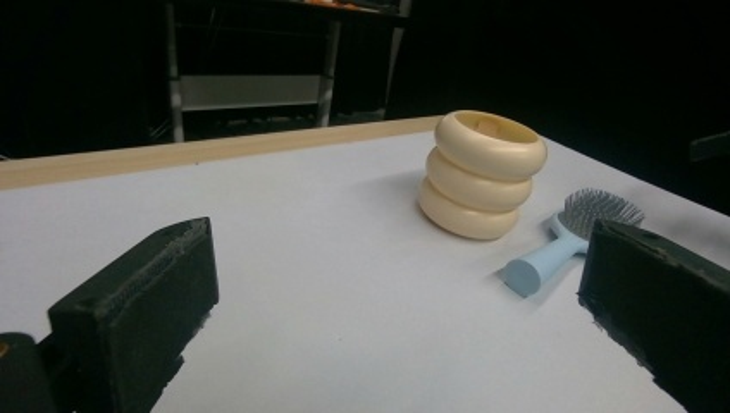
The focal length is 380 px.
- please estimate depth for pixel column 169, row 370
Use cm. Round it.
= 7
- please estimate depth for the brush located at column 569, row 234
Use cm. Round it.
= 36
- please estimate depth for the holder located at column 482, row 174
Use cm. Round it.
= 32
